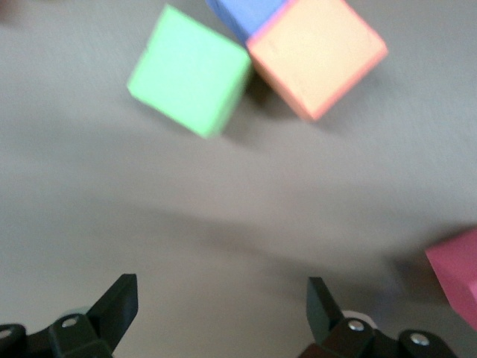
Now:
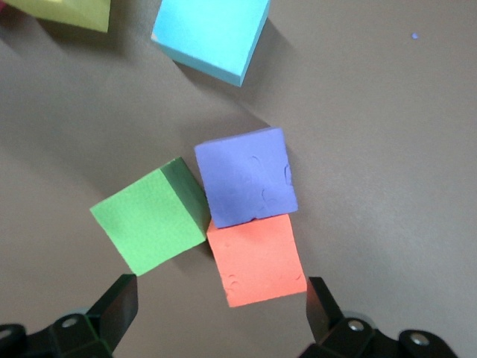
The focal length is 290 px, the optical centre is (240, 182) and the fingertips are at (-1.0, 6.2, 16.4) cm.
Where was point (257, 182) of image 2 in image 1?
out of view
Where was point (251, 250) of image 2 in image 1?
[302, 40]
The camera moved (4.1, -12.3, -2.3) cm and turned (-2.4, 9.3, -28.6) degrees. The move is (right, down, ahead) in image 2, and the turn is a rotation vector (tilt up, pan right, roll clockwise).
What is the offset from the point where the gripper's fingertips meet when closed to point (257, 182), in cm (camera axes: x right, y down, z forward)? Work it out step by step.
In image 1: out of view, so can't triangulate
Depth by eye ≈ 19.2 cm
Right of the camera = (x - centre x) · depth / focal length = (257 - 240) · 19.2 / 290 = 1.1 cm
Down from the camera = (y - centre y) · depth / focal length = (182 - 182) · 19.2 / 290 = 0.0 cm
From the fingertips = (right, down, depth) - fingertips = (1.1, 0.0, 19.2) - (-1.0, 6.2, 16.4) = (2.1, -6.2, 2.8) cm
Is that point where the fingertips would close? no
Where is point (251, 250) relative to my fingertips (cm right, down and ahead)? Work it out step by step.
In image 1: (302, 40)
Lens distortion: small
Without the rotation = (302, 40) rotated by (2.4, -9.3, 28.6) degrees = (318, 66)
Shift in y = 66 - 250 = -184 px
Pixels from centre = 66 - 182 = -116 px
Depth = (focal length · move down - pixels from centre · move ahead) / shift = (290 · (-12.3) - (-116) · (-2.3)) / (-184) = (-3567 - 266.8) / (-184) = -3833.8 / (-184) = 20.8 cm
Right of the camera = (x - centre x) · depth / focal length = (251 - 240) · 20.8 / 290 = 0.8 cm
Down from the camera = (y - centre y) · depth / focal length = (250 - 182) · 20.8 / 290 = 4.9 cm
From the fingertips = (right, down, depth) - fingertips = (0.8, 4.9, 20.8) - (-1.0, 6.2, 16.4) = (1.8, -1.3, 4.4) cm
Is that point where the fingertips would close? no
